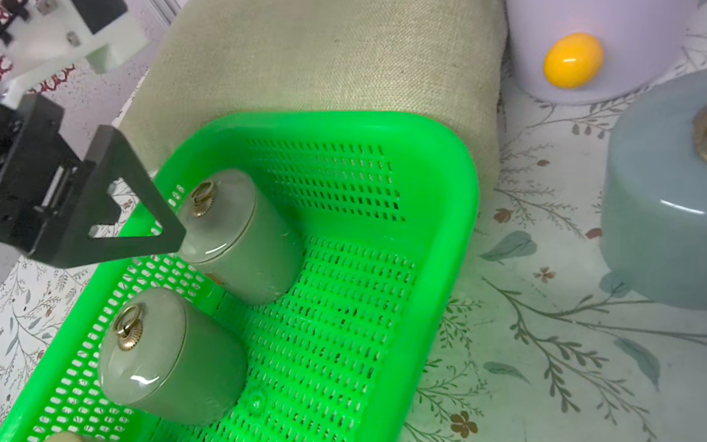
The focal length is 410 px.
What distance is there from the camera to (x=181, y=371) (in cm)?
25.6

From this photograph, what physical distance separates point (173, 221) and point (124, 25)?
0.338 ft

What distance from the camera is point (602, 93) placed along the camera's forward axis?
0.33 m

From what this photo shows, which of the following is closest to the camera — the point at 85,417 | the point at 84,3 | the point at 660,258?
the point at 84,3

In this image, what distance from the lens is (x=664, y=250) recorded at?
0.23 m

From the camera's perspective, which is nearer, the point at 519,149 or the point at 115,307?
the point at 115,307

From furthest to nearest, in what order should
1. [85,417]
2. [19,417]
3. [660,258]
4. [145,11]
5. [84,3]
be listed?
1. [145,11]
2. [85,417]
3. [19,417]
4. [660,258]
5. [84,3]

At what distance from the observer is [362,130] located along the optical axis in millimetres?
286

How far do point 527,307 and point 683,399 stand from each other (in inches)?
3.09

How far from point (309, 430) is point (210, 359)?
85mm

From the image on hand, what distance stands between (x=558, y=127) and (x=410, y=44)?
5.17 inches

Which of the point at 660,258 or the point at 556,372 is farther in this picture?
the point at 556,372

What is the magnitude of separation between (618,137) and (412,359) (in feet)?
0.46

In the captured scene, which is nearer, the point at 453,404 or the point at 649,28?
the point at 453,404

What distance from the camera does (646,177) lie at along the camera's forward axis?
0.21 metres

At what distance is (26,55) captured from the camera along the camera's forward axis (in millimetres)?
180

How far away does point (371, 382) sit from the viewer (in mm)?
289

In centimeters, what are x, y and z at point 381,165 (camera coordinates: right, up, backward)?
(1.6, 3.5, -29.6)

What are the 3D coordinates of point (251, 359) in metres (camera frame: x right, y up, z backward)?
(-0.086, -0.108, -0.330)

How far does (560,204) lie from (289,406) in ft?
0.76

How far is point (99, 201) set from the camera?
18.6 cm

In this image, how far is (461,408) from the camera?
0.27m

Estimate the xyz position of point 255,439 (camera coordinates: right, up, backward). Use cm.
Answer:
(-7.4, -15.3, -29.3)
